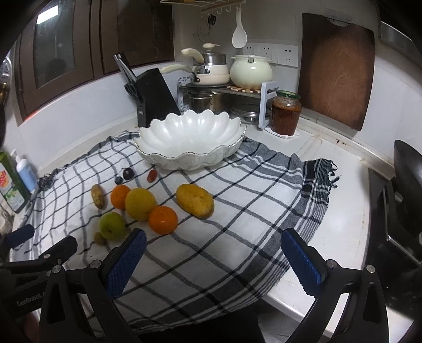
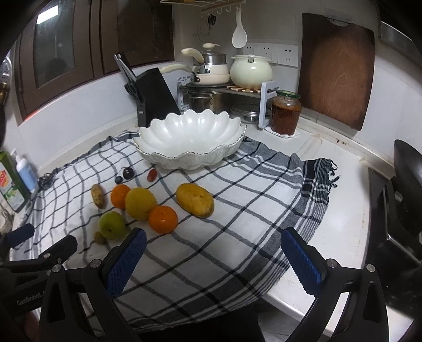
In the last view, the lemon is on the left.
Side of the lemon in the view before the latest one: left.
